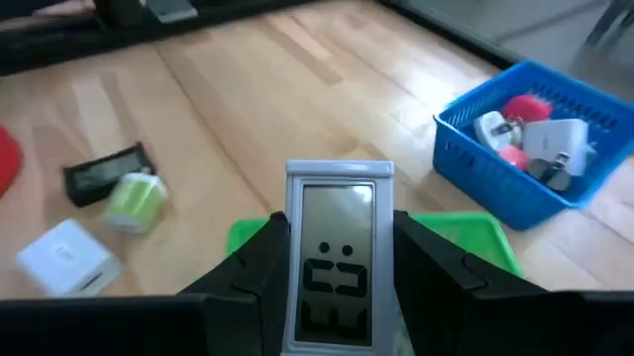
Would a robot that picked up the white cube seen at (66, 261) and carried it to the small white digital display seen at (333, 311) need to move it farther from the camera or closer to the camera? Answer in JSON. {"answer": "closer"}
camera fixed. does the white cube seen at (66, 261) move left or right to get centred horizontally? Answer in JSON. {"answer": "right"}
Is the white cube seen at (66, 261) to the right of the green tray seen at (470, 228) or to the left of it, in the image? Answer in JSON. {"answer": "left"}
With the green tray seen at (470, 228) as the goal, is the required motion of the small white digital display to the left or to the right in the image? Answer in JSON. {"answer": "right"}
